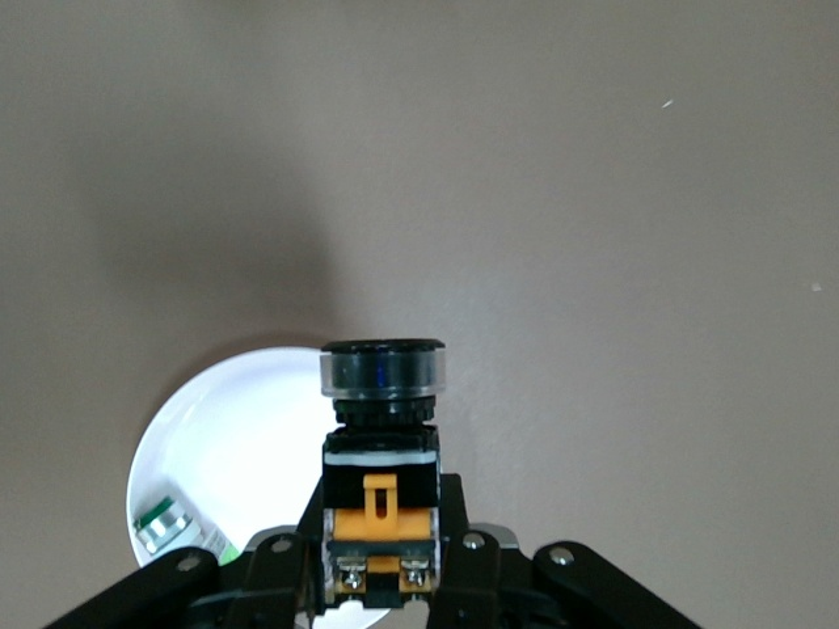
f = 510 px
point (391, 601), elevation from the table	0.20 meters
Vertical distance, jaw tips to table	0.16 meters
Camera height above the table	0.32 meters
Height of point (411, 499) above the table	0.20 meters
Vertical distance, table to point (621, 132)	0.00 meters
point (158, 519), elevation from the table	0.03 meters
